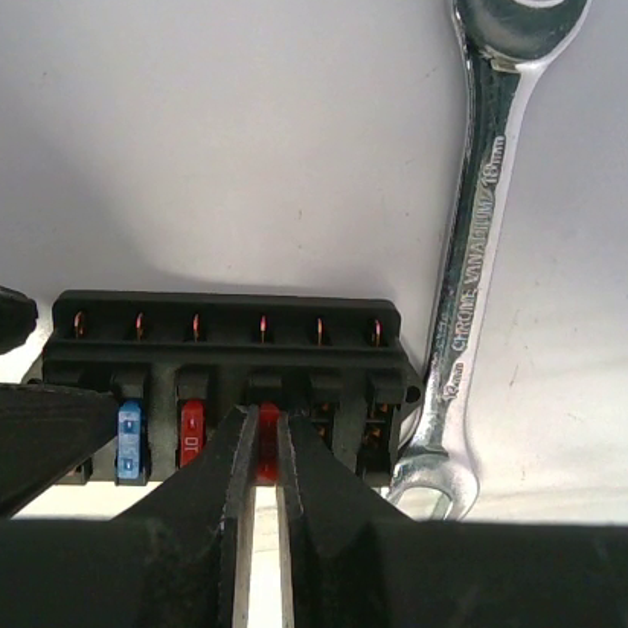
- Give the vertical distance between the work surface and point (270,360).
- 22 millimetres
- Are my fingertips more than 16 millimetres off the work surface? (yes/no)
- Yes
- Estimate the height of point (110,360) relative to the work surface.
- 23 millimetres
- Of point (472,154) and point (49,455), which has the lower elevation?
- Point (472,154)
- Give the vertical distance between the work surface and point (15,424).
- 56 millimetres
